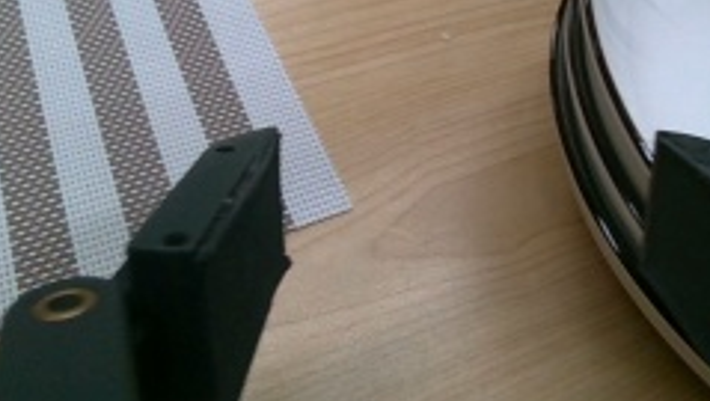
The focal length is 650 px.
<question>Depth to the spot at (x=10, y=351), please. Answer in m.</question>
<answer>0.065 metres</answer>
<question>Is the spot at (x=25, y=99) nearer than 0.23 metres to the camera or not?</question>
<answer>Yes</answer>
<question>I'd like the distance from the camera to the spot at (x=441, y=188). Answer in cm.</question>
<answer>16.0 centimetres</answer>
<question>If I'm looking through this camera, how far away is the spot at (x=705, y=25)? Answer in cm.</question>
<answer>16.9 centimetres</answer>
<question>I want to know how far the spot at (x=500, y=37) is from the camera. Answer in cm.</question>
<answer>19.0 centimetres</answer>
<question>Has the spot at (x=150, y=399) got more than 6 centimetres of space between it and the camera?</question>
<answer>Yes</answer>
